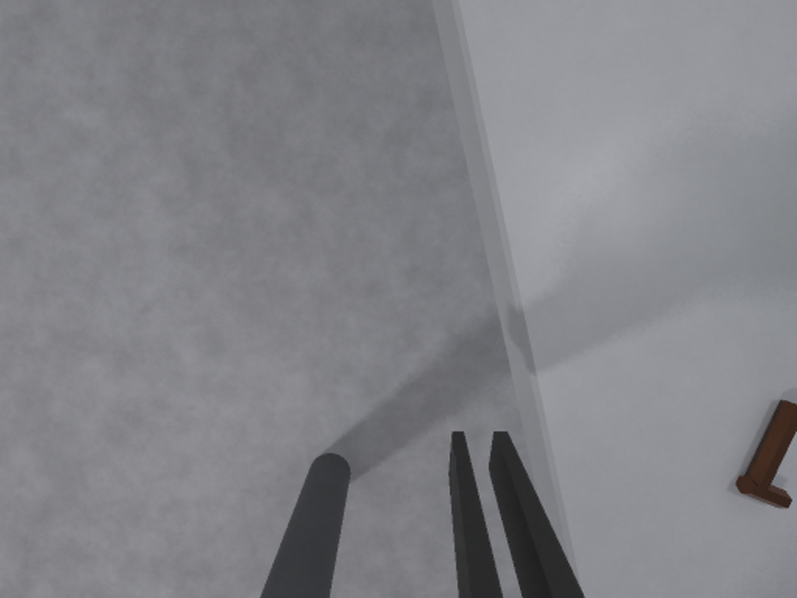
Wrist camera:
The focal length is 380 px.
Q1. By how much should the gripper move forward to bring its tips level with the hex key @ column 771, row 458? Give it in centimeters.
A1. The hex key @ column 771, row 458 is 1.9 cm ahead.

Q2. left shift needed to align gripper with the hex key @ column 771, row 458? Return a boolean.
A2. false

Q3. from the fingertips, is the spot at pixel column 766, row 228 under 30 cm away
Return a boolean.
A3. true

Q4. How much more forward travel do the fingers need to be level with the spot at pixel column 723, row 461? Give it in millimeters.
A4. Still 24 mm.

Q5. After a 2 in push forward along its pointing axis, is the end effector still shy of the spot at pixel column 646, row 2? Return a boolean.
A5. true

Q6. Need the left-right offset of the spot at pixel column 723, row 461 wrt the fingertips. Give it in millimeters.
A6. Estimate: 107 mm to the right.

